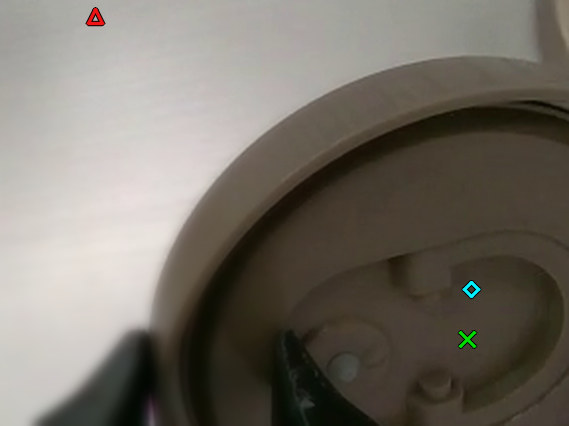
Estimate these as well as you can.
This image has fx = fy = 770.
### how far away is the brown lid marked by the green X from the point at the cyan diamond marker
0.012 m

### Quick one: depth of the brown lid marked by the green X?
0.158 m

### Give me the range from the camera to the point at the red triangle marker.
0.302 m

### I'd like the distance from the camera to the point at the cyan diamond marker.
0.152 m

